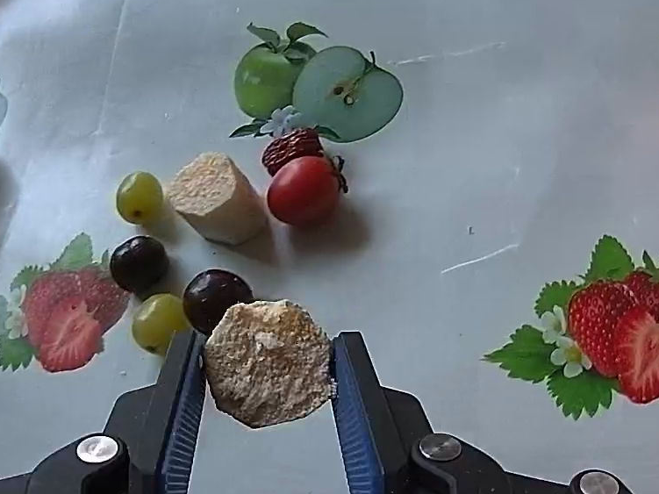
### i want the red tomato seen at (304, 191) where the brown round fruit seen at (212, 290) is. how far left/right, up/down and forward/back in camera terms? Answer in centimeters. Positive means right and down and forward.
-3.8, +4.0, -1.7

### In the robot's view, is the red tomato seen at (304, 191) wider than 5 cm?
No.

